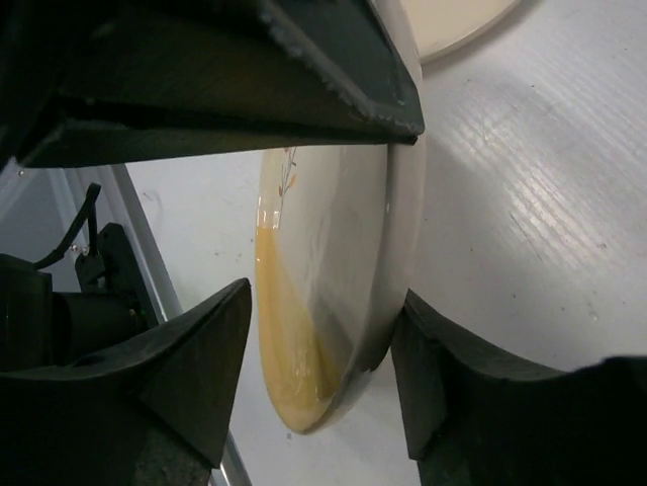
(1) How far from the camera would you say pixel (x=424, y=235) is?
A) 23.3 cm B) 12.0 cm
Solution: A
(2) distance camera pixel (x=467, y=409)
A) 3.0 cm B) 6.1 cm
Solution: B
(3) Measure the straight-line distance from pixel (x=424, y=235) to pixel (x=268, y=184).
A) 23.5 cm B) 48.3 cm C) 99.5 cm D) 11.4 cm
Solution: D
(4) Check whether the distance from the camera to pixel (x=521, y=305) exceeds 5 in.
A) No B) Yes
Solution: B
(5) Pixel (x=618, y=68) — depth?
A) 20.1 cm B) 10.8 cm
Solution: A
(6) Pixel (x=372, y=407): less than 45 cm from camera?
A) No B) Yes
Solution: B
